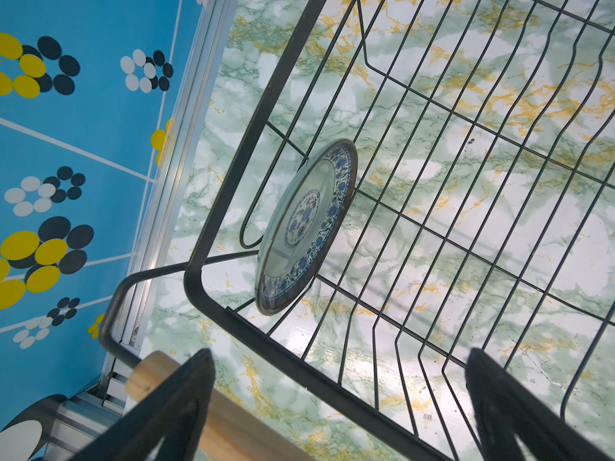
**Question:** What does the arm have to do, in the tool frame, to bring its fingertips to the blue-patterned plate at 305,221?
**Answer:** 27 millimetres to the left, 24 millimetres down, 147 millimetres forward.

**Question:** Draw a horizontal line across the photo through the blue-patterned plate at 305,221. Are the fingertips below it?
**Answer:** Yep.

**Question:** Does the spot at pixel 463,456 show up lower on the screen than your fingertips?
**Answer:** Yep.

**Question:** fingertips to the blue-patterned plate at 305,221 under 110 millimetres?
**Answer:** Nope.

